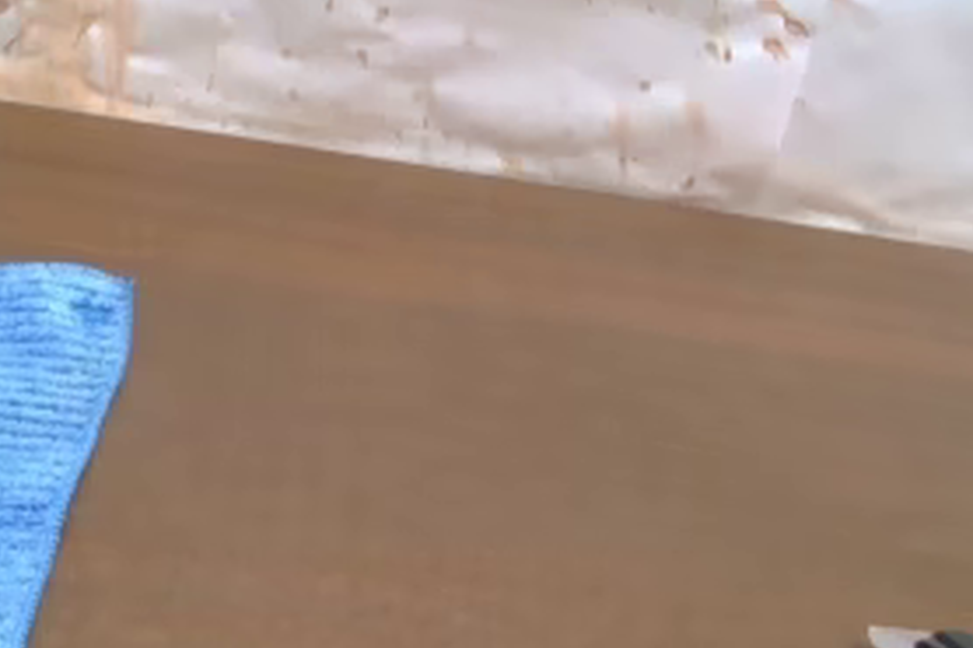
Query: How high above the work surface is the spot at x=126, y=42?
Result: ~3.8 cm
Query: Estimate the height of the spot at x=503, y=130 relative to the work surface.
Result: ~2.3 cm
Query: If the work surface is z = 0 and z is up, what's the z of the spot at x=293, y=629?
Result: ~0.0 cm
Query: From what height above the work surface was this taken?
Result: ~24.8 cm
